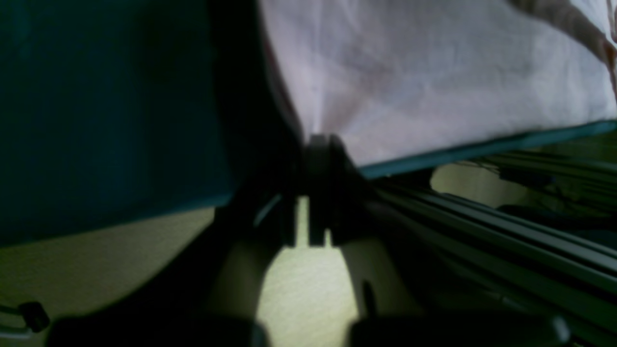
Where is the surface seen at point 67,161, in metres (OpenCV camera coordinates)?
(-0.078, -0.005, 0.082)

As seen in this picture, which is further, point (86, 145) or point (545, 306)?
point (545, 306)

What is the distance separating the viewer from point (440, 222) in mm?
299

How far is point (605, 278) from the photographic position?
191 mm

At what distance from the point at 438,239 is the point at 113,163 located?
309 millimetres

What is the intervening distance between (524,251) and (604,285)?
2.08 inches

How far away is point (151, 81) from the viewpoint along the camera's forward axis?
8.8 cm

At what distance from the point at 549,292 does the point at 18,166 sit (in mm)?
336

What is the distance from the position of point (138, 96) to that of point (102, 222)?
0.046 metres

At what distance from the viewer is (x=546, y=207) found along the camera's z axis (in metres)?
0.863

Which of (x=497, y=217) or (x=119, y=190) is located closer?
(x=119, y=190)

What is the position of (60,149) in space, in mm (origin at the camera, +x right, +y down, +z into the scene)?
(-79, -8, 80)

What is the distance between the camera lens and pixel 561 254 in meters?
0.218

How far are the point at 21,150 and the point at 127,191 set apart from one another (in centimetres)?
2.9

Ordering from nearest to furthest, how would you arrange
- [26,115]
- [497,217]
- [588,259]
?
1. [26,115]
2. [588,259]
3. [497,217]

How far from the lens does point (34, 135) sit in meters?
0.076

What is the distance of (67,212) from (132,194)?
0.019 meters

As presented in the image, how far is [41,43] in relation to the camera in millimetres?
72

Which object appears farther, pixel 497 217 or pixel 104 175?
pixel 497 217

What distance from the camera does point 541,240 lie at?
0.236m

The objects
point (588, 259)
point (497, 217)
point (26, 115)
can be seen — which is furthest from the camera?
point (497, 217)

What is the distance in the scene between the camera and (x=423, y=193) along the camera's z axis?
35.0 cm

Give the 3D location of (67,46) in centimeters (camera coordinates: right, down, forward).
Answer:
(-7.2, -3.8, 7.5)
